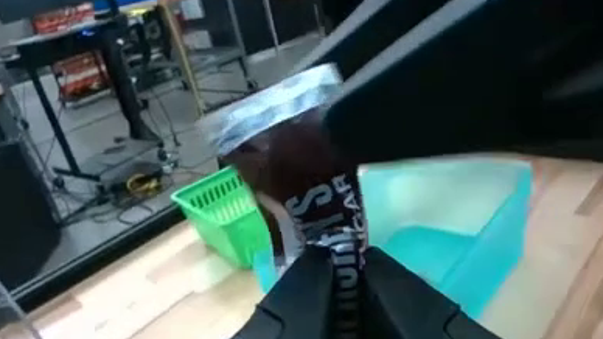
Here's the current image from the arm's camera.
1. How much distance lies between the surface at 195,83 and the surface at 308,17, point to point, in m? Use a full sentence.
The straight-line distance between the surface at 195,83 and the surface at 308,17 is 2.34 meters.
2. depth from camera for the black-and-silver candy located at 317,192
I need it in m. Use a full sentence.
From the look of it, the black-and-silver candy located at 317,192 is 0.10 meters from the camera.
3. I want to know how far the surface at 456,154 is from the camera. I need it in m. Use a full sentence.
In camera coordinates, the surface at 456,154 has a depth of 0.09 meters.
